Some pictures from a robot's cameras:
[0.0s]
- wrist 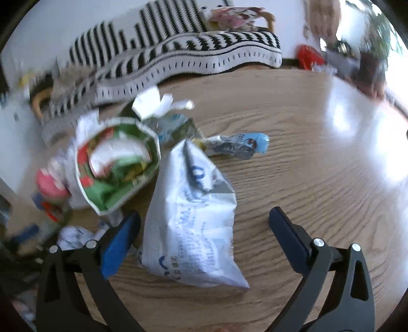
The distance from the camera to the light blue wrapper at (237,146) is 13.6 centimeters.
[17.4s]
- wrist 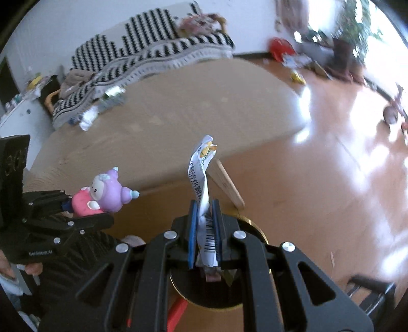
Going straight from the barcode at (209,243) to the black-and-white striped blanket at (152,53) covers 121.2 centimeters.
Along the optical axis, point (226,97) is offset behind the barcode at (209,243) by 23.1 centimeters.
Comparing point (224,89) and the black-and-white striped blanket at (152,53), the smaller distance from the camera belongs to point (224,89).
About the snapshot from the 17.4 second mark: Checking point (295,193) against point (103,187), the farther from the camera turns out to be point (295,193).
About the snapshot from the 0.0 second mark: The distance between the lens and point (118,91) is 62.0 centimeters.
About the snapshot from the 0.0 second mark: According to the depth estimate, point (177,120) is 16.5 centimeters from the camera.
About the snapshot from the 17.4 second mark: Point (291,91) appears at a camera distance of 32.0 centimeters.
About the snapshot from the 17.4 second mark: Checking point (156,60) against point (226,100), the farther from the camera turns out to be point (156,60).
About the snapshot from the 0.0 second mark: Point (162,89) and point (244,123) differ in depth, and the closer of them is point (244,123).
